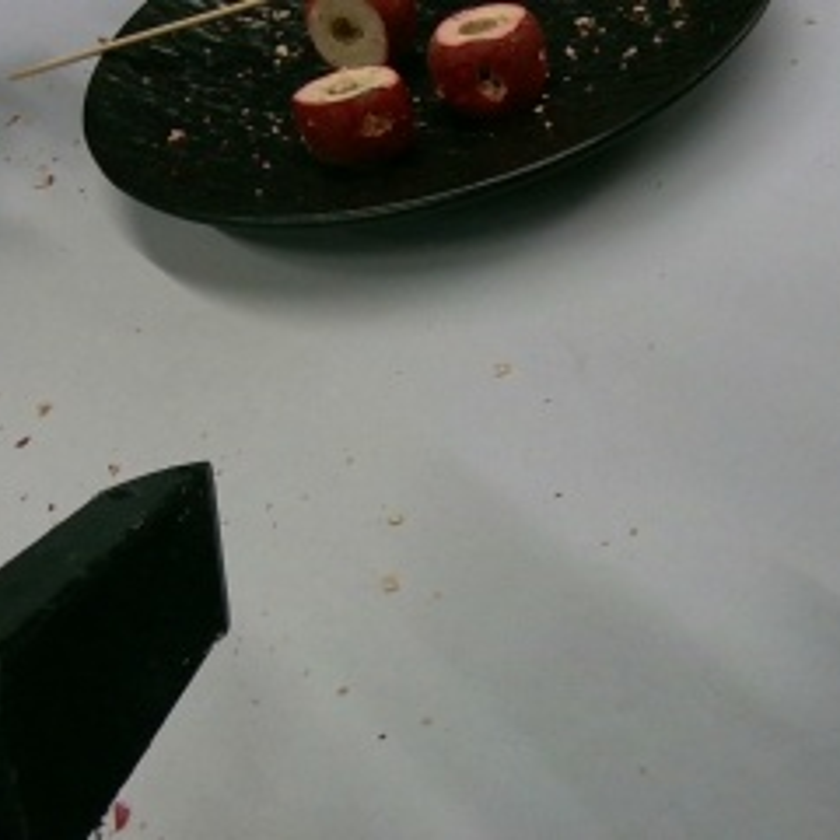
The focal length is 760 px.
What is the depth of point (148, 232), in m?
0.218
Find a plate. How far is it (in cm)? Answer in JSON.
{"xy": [187, 120], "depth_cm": 22.0}
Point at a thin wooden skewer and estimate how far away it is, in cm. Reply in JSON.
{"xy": [120, 43], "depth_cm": 24.0}
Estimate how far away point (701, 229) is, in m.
0.174
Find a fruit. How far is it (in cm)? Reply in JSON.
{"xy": [484, 50], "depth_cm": 18.6}
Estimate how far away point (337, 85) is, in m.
0.182
